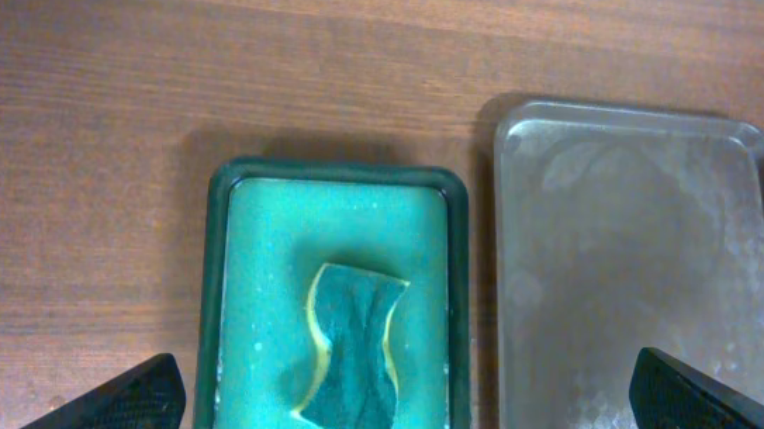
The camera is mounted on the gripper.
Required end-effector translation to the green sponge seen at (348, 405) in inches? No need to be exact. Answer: Estimate: 2 inches left, 7 inches down and 6 inches forward.
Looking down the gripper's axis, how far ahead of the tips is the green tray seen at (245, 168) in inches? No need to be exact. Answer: Something like 10 inches.
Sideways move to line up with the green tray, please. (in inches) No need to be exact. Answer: From here, 5 inches left.
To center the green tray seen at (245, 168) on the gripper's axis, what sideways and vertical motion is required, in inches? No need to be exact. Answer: To line the gripper up with the green tray seen at (245, 168) in its own frame, it should move 5 inches left and 2 inches down.
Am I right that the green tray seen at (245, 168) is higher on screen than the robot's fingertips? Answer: Yes.
